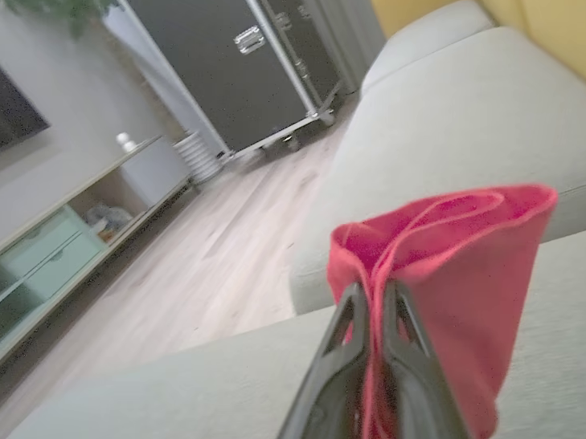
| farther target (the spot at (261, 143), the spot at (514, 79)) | spot at (261, 143) |
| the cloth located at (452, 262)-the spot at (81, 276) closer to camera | cloth located at (452, 262) |
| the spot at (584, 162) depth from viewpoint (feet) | 1.4 |
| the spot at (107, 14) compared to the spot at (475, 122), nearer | spot at (475, 122) |
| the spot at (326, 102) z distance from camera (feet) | 9.3 |
